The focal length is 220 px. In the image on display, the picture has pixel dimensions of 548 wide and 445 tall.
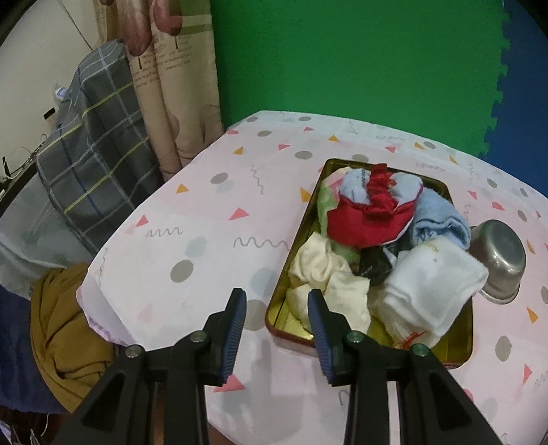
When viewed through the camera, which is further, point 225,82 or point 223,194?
point 225,82

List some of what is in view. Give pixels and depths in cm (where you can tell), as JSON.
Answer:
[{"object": "white cloth", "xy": [432, 289], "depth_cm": 12.6}, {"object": "gold tin tray", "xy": [279, 313]}, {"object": "steel bowl", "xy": [501, 259]}, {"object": "plaid cushion", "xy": [94, 143], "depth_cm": 46.6}, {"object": "pink patterned tablecloth", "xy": [215, 216], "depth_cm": 29.9}, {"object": "blue towel", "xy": [436, 216], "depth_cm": 17.0}]

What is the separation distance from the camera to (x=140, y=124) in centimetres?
62.1

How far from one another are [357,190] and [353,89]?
0.41m

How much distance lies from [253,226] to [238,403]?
200 mm

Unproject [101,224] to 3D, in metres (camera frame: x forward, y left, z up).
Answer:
(0.566, 0.562, 0.003)

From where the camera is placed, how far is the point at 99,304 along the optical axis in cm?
25.8

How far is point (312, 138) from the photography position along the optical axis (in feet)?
1.42

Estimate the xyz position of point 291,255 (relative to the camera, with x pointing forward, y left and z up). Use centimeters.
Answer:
(18.8, -1.5, -2.8)

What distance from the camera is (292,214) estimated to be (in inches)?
11.08

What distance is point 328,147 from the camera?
0.40m

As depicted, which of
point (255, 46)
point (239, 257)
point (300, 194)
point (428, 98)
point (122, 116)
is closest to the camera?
point (239, 257)

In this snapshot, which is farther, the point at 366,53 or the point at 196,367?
the point at 366,53

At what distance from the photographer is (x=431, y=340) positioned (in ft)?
0.41

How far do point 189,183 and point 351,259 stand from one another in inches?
11.93

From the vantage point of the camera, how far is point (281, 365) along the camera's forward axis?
0.524 ft

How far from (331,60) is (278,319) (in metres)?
0.56

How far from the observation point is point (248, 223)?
281mm
